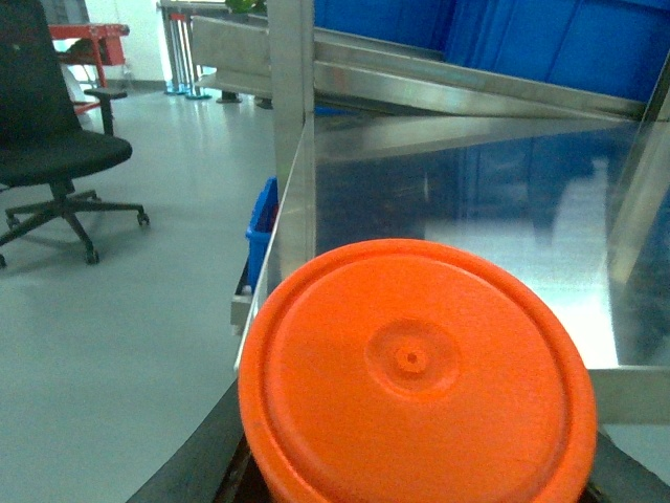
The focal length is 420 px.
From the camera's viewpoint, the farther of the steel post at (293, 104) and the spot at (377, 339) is the steel post at (293, 104).
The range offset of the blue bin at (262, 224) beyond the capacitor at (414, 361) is 93.0 cm.
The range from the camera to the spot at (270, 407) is 6.2 cm.
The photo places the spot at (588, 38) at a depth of 71.0 cm.
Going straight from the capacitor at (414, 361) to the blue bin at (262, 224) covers 95.7 cm.
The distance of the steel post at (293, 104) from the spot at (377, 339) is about 66.5 cm.
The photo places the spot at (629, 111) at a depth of 72.2 cm.
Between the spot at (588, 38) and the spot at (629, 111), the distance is 14.4 cm.
